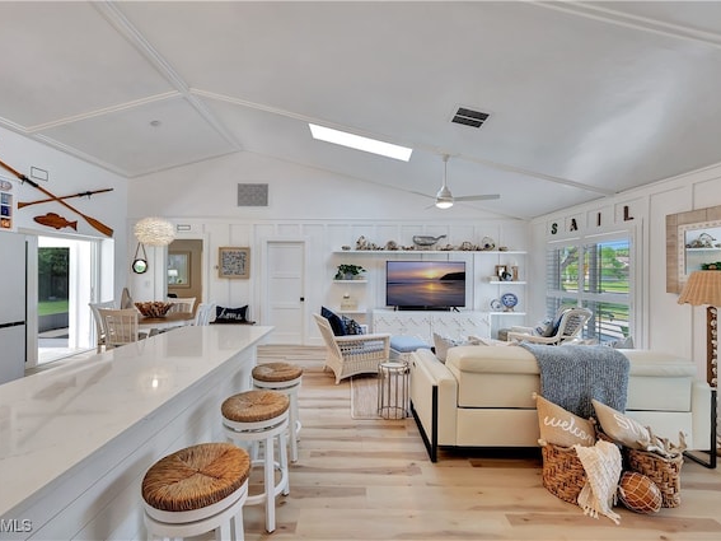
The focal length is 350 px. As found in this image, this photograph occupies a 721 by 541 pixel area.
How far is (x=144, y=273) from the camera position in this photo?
6374 millimetres

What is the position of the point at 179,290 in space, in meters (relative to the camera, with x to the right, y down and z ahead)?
(-3.50, 0.39, 6.69)

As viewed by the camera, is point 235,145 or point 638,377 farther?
point 235,145

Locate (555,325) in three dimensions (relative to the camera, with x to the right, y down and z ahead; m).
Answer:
(2.46, 0.69, 4.53)

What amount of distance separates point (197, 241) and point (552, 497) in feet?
21.1

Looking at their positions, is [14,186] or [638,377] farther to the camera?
[14,186]

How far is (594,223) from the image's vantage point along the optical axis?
15.9ft

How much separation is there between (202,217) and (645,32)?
642 centimetres

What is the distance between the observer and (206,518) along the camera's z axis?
1.15 meters

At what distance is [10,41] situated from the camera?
293 cm

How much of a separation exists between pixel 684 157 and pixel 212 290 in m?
6.72

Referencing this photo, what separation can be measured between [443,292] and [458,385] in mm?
3865

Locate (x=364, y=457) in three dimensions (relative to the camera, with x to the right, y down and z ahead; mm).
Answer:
(23, 1447, 2722)

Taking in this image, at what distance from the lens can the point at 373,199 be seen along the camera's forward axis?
21.6 ft

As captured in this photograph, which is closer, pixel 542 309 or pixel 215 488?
pixel 215 488

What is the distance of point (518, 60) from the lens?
2471 millimetres

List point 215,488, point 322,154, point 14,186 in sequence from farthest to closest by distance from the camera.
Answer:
point 322,154, point 14,186, point 215,488

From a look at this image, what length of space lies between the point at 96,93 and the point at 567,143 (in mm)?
5010

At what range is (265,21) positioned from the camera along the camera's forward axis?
263 cm

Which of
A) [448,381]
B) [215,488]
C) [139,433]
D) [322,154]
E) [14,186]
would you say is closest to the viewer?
[215,488]

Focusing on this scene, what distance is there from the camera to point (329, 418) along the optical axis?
3424 millimetres

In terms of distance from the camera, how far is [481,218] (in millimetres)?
6592

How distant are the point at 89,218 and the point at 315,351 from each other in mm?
4217
